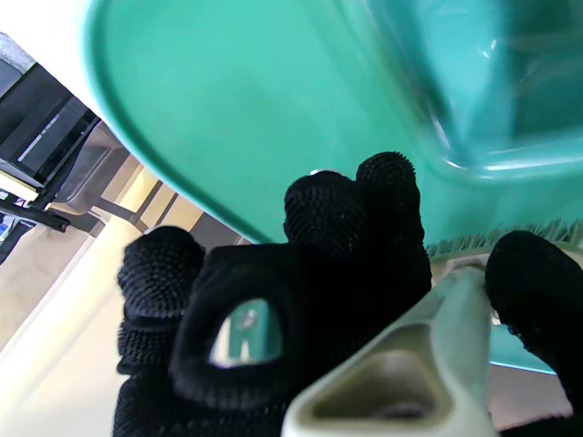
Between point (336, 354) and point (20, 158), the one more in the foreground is point (336, 354).
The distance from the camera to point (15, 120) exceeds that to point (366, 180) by 1.38 metres.
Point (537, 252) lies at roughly 0.07 metres from the camera.
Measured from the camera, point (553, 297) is 0.06 metres away.
